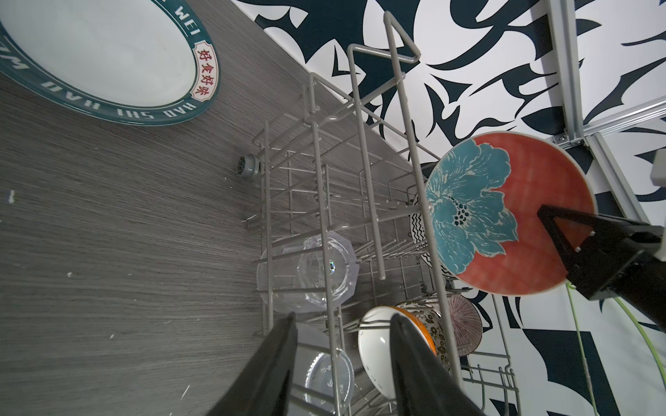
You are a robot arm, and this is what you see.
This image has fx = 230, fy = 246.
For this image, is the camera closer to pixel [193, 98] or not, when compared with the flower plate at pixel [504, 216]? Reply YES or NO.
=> YES
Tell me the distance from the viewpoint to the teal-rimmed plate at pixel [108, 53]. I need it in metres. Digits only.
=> 0.241
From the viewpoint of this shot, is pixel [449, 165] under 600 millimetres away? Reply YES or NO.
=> YES
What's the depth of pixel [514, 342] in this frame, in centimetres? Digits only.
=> 64.0
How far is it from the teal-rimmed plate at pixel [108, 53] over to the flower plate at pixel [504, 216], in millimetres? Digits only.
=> 516
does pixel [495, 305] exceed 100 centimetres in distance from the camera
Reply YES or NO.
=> NO
